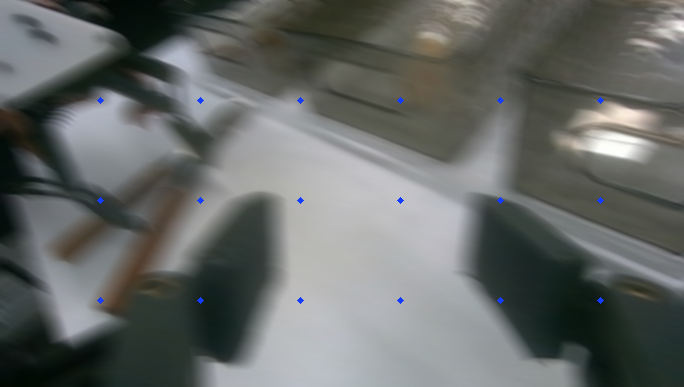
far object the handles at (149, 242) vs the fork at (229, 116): The fork.
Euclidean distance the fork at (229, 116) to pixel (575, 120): 27.5 centimeters.
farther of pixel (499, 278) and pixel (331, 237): Pixel (331, 237).
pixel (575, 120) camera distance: 15.3 centimeters.
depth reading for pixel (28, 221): 29.9 centimeters.
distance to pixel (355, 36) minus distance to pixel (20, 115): 13.1 centimeters.
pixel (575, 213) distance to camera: 18.7 centimeters.
